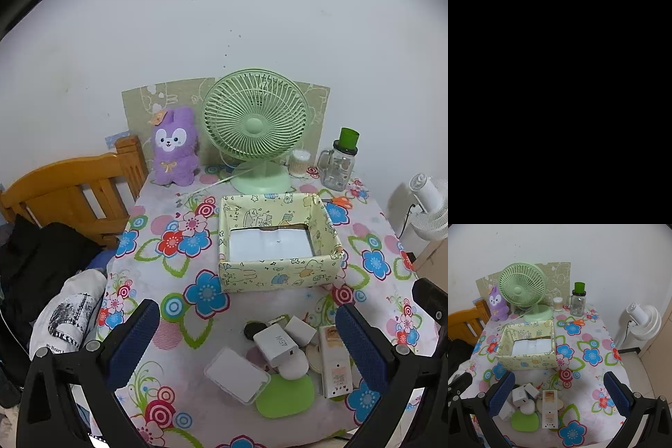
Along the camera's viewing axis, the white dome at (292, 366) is 0.246 metres out.
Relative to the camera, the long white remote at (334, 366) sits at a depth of 0.231 metres.
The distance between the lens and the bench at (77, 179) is 0.627 metres.
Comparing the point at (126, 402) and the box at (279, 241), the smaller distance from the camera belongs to the point at (126, 402).
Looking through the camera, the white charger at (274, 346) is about 0.259 metres away.
